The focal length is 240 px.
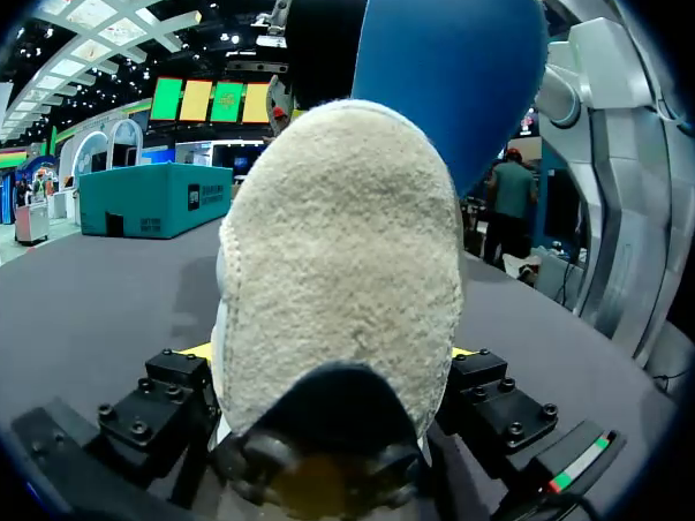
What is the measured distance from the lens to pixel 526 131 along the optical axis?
2.797 metres

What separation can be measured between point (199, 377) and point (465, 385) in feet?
0.282

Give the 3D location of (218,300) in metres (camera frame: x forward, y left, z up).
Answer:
(0.199, 0.117, -0.037)

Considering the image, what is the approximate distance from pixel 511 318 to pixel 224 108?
5.593m

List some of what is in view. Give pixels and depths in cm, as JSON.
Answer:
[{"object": "shoe", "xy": [339, 267], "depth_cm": 4.6}]

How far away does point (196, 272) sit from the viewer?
0.245 meters

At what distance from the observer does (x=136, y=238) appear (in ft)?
1.109

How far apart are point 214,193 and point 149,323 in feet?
1.627

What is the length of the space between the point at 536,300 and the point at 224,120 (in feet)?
17.938

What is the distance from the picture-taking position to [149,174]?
30.6 cm

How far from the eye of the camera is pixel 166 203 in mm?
335

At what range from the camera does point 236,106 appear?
3940 mm

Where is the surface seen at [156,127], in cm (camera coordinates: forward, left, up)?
(351.0, 418.2, 291.6)

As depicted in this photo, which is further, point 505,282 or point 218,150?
point 218,150

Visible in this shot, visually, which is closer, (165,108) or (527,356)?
(527,356)

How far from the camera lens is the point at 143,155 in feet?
11.682

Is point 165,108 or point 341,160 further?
point 165,108

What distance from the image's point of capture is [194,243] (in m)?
0.350
